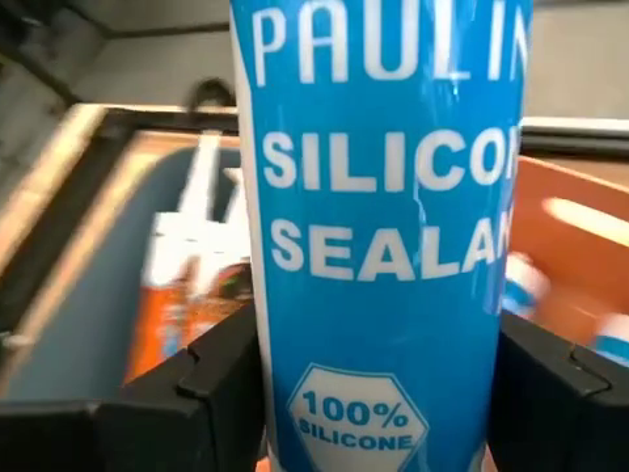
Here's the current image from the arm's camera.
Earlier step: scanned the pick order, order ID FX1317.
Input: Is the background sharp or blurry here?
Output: Blurry
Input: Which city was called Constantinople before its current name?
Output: Istanbul
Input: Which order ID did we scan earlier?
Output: FX1317
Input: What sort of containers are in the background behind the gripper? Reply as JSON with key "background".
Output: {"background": "open bins"}
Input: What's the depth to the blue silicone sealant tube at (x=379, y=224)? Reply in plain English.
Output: Estimated at 5.8 centimeters.
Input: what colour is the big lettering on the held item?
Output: The big lettering is white.
